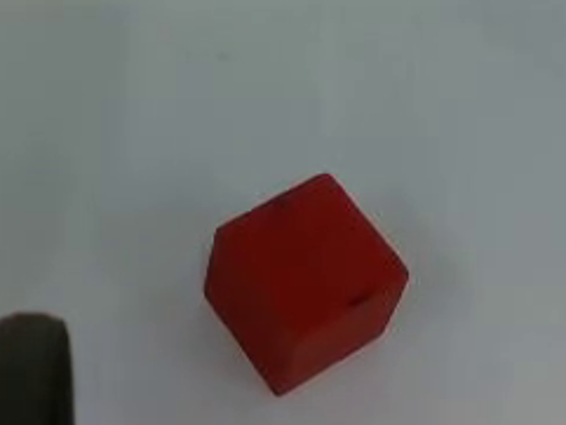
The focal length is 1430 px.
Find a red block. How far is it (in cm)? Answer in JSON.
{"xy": [308, 280], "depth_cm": 49.9}
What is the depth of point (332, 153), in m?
0.60
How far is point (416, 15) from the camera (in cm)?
65.3
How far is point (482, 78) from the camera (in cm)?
63.0
